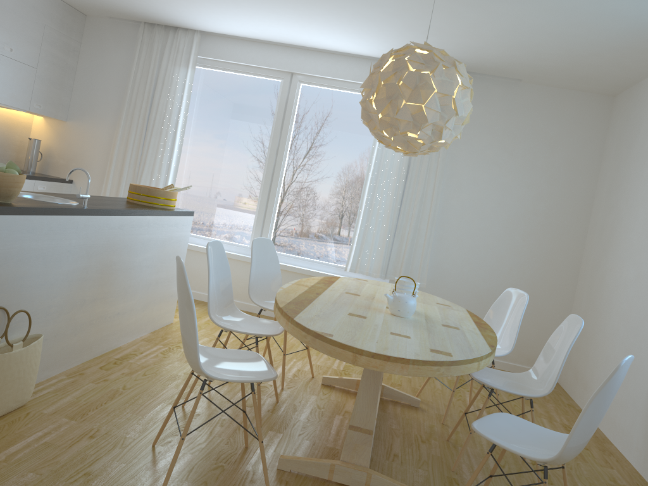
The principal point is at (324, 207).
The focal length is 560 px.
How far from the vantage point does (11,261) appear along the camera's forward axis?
8.52 ft

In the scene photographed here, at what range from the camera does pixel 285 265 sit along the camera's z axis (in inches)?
219

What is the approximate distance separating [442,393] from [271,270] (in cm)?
157

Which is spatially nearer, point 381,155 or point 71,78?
point 381,155

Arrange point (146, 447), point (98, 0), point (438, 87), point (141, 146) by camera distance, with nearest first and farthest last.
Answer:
point (146, 447)
point (438, 87)
point (98, 0)
point (141, 146)

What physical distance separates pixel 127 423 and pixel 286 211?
3.21 metres

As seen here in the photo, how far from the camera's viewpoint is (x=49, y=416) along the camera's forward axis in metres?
2.64

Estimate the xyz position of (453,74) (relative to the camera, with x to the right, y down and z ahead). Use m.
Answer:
(0.68, -0.70, 2.93)

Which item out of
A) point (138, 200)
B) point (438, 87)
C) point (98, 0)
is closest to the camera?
point (438, 87)

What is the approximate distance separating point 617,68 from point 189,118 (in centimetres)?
401

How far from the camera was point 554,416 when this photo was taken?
415 cm

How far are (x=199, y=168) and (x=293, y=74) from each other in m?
1.39

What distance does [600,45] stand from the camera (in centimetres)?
399

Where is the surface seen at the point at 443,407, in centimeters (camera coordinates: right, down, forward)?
(82, 138, 386)

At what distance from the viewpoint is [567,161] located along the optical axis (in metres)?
5.23

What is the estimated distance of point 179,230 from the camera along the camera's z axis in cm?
446

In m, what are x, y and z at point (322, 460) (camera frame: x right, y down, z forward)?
(-0.01, 1.15, 2.55)

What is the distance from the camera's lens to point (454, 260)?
5.37 m

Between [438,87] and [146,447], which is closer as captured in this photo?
[146,447]

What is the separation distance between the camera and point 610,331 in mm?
4217

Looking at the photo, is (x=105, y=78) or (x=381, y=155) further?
(x=105, y=78)

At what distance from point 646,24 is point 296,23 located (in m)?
2.65

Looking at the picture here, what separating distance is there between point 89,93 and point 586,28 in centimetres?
480
